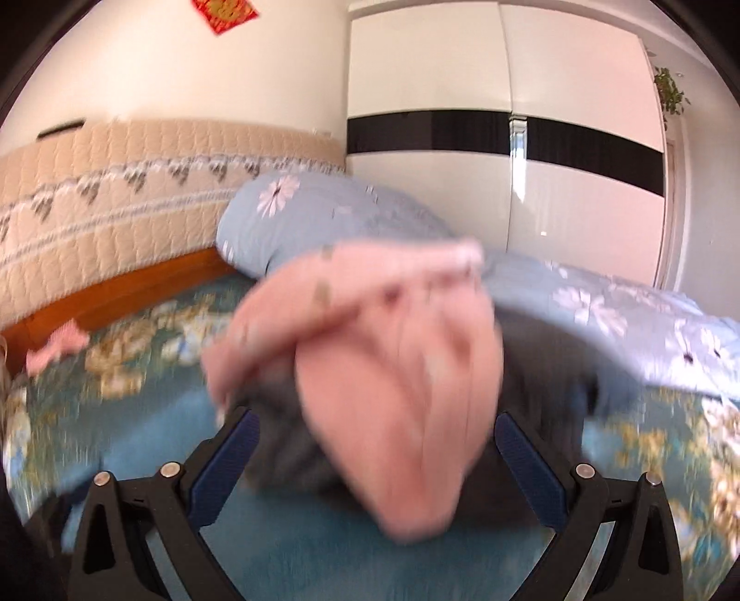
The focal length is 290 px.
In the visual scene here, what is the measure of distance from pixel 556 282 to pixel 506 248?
87.3 centimetres

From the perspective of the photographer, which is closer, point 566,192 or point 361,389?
point 361,389

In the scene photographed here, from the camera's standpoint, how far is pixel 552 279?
0.732 m

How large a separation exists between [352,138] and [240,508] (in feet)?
6.468

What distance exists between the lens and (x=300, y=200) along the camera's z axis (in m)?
0.712

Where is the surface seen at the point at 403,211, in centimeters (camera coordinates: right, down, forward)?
(9.3, -36.6, 86.0)

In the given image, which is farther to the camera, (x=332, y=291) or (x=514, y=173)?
(x=514, y=173)

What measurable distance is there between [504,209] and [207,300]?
151.1 cm

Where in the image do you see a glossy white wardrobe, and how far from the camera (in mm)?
[577, 194], 1158 mm

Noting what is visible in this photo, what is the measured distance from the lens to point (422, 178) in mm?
1515

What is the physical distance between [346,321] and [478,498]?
7.19 inches

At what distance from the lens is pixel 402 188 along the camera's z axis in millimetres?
1584

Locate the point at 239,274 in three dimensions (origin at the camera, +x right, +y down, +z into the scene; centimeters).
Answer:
(-41.9, -15.9, 79.9)

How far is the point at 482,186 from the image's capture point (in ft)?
4.581

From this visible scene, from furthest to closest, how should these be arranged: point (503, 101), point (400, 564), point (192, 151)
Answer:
point (503, 101) → point (192, 151) → point (400, 564)

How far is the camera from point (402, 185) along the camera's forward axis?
61.97 inches

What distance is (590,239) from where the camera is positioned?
4.008ft

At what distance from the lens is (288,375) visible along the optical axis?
0.213 meters

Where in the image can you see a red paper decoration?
[224,11]
